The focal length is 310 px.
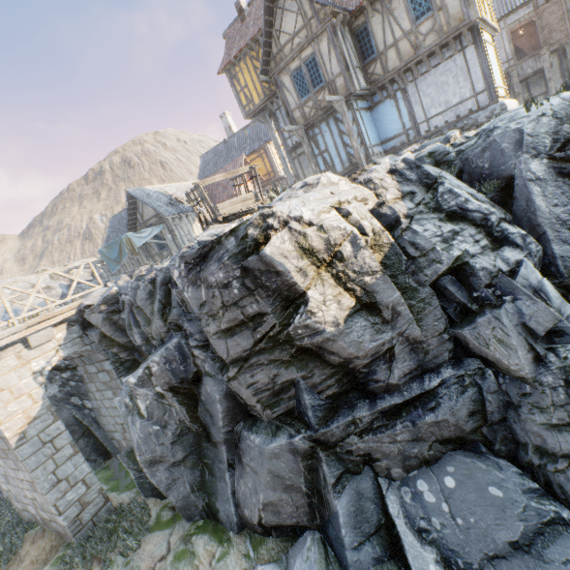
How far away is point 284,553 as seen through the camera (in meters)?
7.10

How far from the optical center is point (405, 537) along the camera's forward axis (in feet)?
19.8

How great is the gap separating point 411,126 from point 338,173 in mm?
3944

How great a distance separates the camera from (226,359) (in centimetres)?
672

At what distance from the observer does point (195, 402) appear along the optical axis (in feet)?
26.6

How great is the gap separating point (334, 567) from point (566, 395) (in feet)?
18.3

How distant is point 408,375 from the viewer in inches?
252

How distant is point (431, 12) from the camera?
1155 cm

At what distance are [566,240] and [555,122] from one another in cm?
306

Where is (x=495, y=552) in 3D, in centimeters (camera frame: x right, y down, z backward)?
(373, 473, -552)

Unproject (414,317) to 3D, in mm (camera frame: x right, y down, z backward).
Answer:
(2657, 669, -6292)

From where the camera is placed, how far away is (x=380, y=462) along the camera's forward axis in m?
6.54

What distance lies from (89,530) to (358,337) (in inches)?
382

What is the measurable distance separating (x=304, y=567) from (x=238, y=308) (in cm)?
550

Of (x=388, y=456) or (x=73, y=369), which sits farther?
(x=73, y=369)

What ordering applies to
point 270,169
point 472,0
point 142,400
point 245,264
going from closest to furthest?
point 245,264 < point 142,400 < point 472,0 < point 270,169

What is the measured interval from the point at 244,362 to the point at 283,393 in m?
1.10

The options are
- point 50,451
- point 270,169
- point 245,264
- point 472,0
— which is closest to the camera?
point 245,264

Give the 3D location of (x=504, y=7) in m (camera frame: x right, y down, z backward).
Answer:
(12.67, -16.02, -17.18)

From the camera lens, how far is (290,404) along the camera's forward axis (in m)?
6.84

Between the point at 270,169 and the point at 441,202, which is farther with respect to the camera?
the point at 270,169

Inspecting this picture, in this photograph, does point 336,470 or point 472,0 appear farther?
point 472,0

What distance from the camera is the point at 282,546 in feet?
23.8
